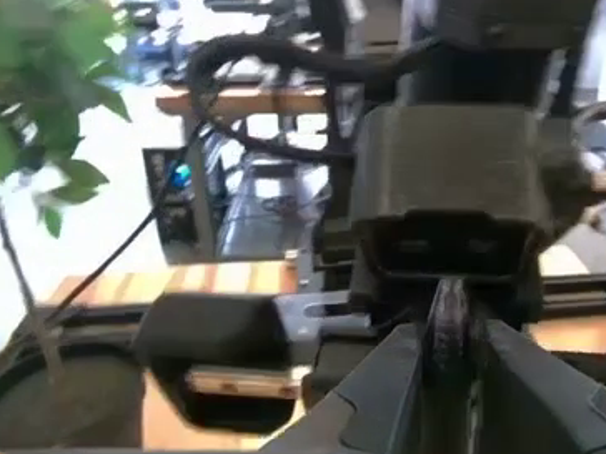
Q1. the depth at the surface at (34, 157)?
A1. 36.5 centimeters

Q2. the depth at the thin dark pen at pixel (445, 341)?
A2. 10.3 centimeters

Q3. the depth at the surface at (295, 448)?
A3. 5.9 centimeters

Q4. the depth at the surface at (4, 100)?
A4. 33.6 centimeters

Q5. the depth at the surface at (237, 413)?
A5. 18.8 centimeters

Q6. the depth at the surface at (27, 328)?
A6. 68.8 centimeters

